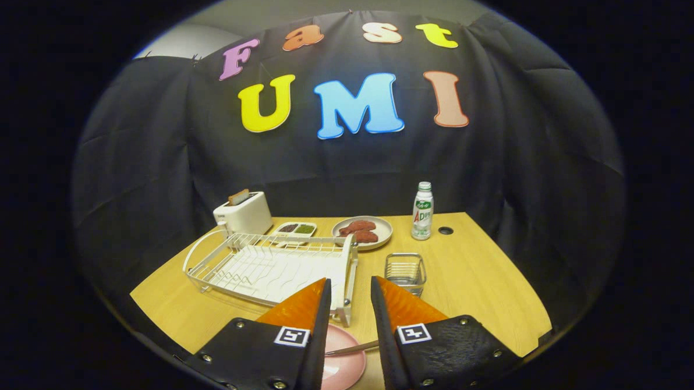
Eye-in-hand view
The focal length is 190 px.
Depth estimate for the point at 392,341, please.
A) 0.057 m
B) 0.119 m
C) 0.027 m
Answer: A
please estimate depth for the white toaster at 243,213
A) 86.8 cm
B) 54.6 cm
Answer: B
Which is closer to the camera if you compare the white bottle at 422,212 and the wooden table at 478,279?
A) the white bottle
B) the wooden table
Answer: B
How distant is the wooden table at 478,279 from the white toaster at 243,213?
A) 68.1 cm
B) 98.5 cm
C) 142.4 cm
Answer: A
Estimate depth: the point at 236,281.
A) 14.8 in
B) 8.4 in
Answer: A
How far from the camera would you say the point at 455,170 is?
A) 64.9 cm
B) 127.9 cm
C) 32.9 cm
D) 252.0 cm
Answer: A
